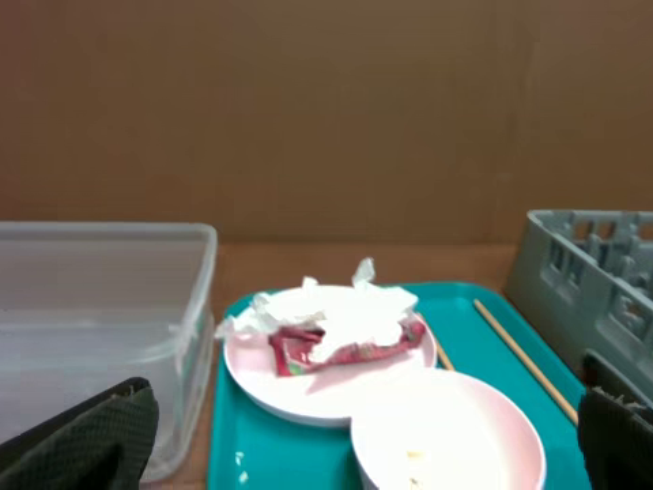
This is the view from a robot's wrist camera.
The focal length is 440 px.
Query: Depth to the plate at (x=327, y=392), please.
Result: The camera is 36.4 cm from the plate at (x=327, y=392).
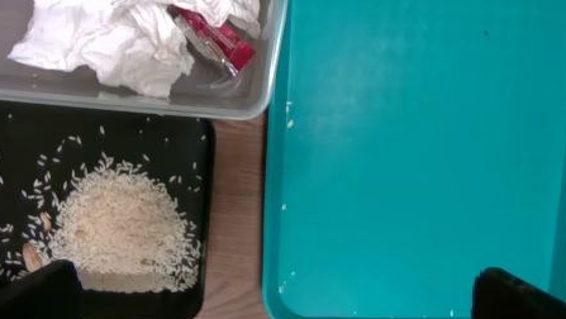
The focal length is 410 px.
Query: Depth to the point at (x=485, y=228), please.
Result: The camera is 40.5 cm from the point at (x=485, y=228).
